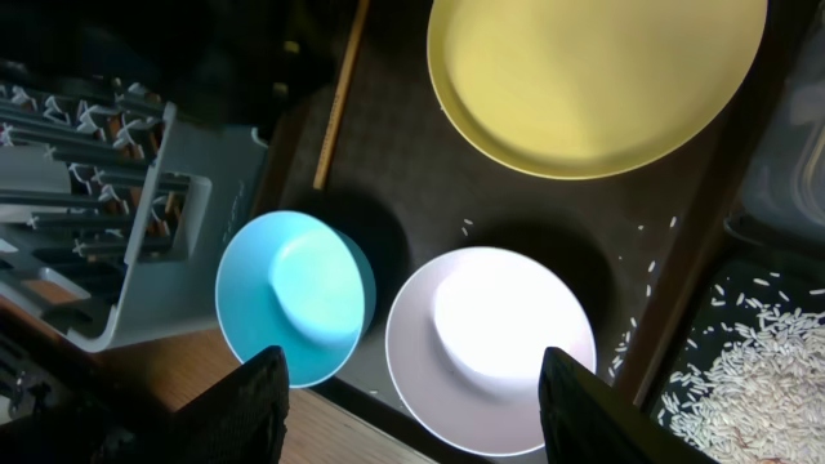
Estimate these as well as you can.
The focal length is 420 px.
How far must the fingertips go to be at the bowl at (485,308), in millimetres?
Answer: Something like 186 mm.
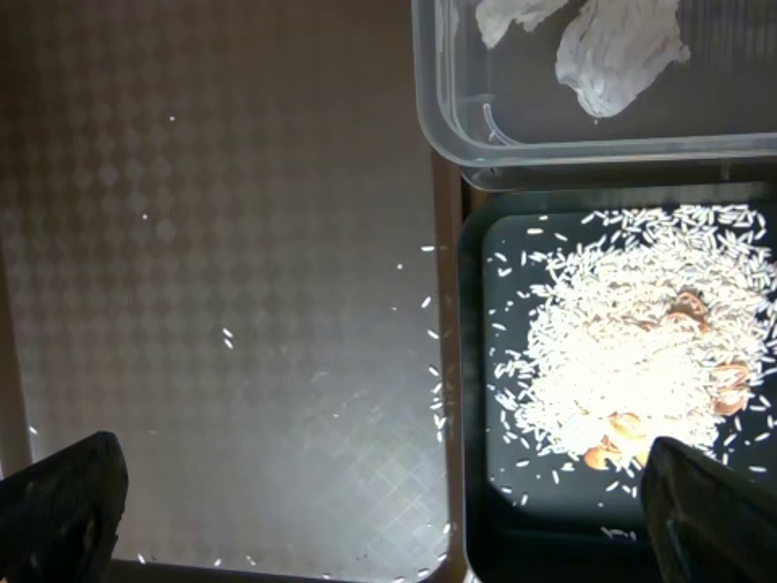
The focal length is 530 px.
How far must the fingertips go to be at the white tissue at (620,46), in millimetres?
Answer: Something like 215 mm.
